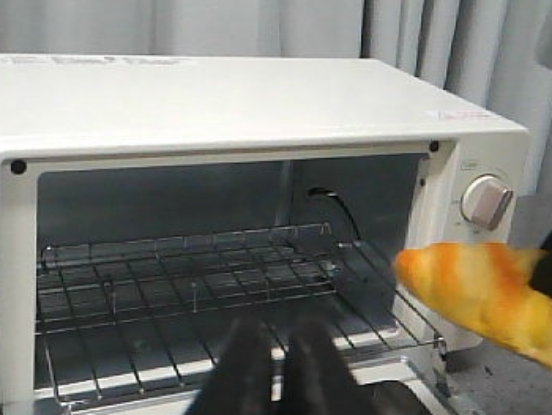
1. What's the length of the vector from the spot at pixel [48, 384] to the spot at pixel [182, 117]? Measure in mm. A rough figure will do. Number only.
179
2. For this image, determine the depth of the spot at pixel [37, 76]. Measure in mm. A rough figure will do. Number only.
514
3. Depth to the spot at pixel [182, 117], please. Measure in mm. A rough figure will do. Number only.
468
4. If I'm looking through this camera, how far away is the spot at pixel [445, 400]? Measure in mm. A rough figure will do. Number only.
527
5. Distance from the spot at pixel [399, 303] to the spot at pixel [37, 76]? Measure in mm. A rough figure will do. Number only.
310
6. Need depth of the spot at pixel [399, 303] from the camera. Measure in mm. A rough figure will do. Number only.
597
